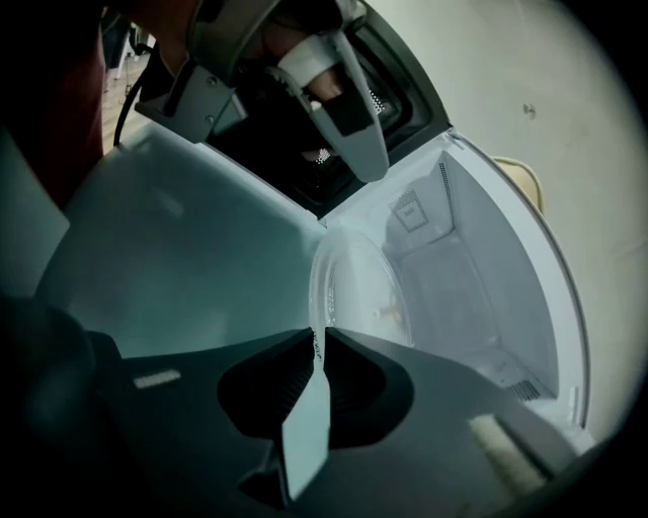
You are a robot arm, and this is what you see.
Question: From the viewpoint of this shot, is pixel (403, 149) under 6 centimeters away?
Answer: nope

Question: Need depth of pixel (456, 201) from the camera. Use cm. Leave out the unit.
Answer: 20.8

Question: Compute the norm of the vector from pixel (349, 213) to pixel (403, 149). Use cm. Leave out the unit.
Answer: 12.5

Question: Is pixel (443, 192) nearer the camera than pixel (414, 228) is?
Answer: yep

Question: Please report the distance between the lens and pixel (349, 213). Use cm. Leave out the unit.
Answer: 24.7

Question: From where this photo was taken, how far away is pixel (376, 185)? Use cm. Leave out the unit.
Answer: 19.8

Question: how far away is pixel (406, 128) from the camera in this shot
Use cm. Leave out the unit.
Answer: 13.8

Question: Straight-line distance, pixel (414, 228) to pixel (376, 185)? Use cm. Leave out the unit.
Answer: 19.0

